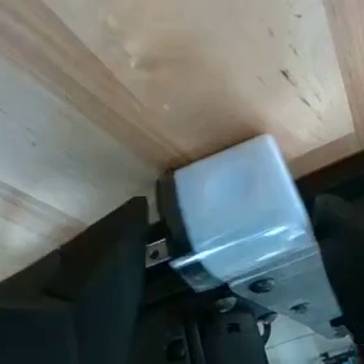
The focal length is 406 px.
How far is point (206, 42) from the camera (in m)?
0.084
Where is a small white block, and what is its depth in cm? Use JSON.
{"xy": [236, 208], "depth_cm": 9.4}
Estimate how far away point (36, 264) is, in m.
0.068
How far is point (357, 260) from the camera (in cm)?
8.4
